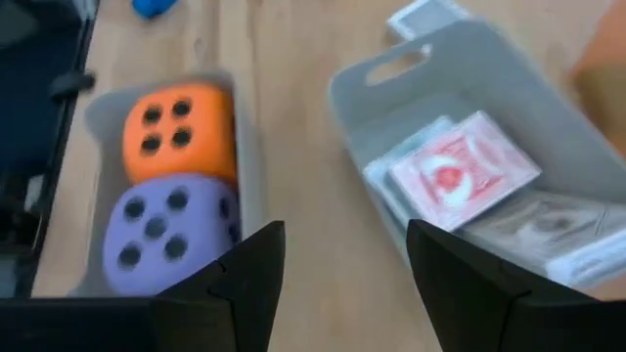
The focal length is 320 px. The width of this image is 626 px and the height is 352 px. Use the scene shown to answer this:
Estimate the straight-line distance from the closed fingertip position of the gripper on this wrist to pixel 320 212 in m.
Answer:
0.173

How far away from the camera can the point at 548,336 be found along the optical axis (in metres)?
0.049

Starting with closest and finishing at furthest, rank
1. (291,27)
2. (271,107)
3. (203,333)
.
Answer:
(203,333), (271,107), (291,27)

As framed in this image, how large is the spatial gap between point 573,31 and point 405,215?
27.1 centimetres

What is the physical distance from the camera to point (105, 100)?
0.864ft

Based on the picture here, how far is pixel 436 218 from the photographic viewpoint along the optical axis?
227mm

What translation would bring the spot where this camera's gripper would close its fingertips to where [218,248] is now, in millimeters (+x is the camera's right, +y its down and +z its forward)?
(-73, 28, 97)

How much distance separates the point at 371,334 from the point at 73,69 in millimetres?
469

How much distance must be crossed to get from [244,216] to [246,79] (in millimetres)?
208

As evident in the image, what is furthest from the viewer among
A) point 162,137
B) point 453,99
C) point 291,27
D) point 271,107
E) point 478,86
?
point 291,27

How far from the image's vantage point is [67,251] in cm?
30.4

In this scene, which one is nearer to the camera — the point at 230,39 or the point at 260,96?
the point at 260,96

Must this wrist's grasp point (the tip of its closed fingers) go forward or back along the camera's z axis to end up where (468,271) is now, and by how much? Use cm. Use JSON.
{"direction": "back", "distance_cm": 4.0}

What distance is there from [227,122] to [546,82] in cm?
22.9

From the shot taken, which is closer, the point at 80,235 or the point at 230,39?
the point at 80,235

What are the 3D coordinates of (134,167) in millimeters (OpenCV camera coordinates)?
(-134, -8, 235)

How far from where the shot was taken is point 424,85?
29.0 centimetres

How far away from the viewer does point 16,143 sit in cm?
37.6

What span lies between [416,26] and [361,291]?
27.1cm

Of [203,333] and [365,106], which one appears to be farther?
[365,106]

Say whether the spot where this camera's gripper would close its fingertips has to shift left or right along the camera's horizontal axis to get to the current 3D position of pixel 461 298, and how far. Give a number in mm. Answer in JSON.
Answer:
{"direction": "right", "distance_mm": 23}

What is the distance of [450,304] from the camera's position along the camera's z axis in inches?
3.04

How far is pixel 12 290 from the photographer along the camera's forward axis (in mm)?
297

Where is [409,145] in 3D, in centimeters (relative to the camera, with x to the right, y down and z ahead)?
(8.1, -2.8, 27.0)

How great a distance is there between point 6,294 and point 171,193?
0.229m

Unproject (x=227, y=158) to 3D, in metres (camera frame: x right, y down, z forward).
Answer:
(-0.066, -0.015, 0.240)

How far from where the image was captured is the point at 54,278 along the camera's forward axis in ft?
0.970
